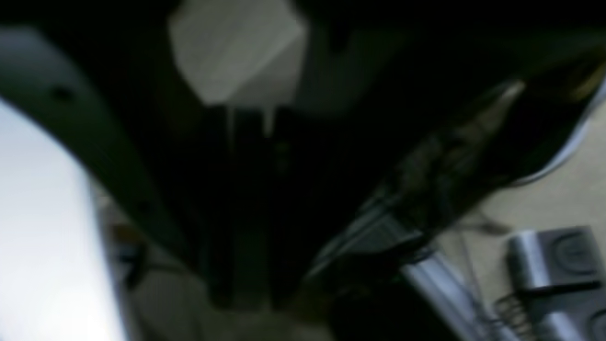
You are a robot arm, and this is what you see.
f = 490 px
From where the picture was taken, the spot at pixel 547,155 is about 0.871 m away.
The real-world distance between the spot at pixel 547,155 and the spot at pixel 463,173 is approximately 0.128 m.
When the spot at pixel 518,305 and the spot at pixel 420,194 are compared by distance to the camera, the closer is the spot at pixel 518,305.
